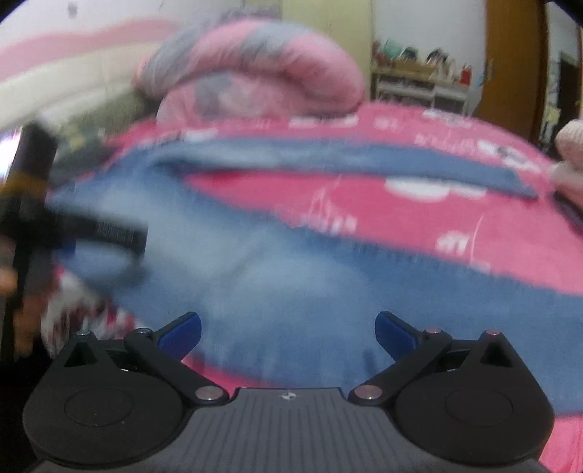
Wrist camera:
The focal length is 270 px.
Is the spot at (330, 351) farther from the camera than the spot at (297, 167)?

no

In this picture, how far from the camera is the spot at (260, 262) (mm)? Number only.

229

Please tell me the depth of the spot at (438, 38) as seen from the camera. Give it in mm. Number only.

1481

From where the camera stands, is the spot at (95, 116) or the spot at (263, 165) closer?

spot at (263, 165)

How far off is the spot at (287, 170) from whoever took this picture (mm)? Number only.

411

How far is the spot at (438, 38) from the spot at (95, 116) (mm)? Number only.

2434

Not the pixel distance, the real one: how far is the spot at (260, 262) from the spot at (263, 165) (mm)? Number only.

245

